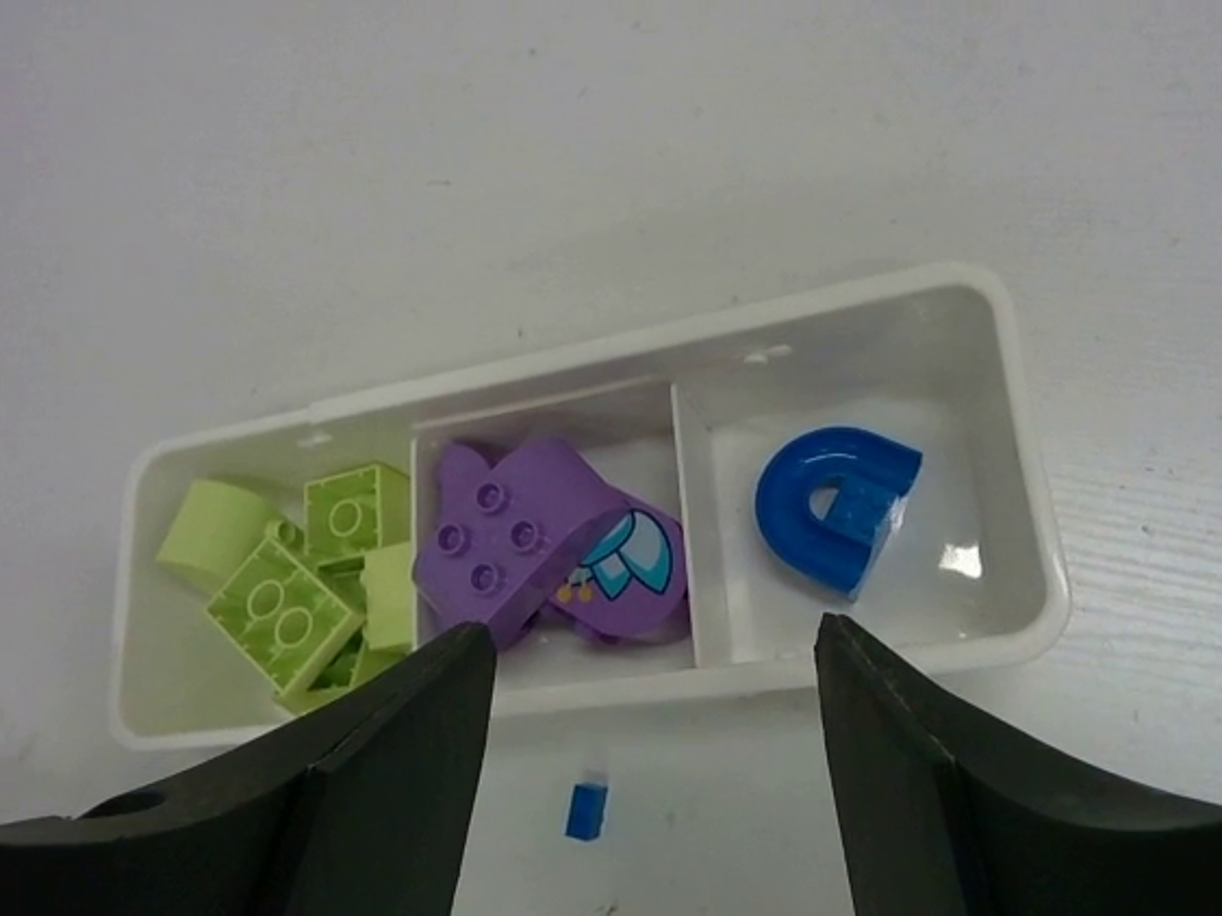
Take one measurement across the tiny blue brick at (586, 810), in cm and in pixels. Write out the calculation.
Actual size ≈ 1.6 cm
Edge pixels: (581, 838), (592, 785)
Size in pixels = √((592 - 581)² + (838 - 785)²) = 54 px
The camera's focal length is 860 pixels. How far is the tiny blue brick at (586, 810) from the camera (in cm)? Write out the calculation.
Depth = focal length × actual size / size in pixels = 860 × 1.6 / 54 = 25.5 cm
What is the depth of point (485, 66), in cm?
35.1
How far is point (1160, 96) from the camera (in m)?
0.266
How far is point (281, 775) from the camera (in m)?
0.081
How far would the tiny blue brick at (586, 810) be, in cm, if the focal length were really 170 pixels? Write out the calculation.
Depth = focal length × actual size / size in pixels = 170 × 1.6 / 54 = 5.0 cm
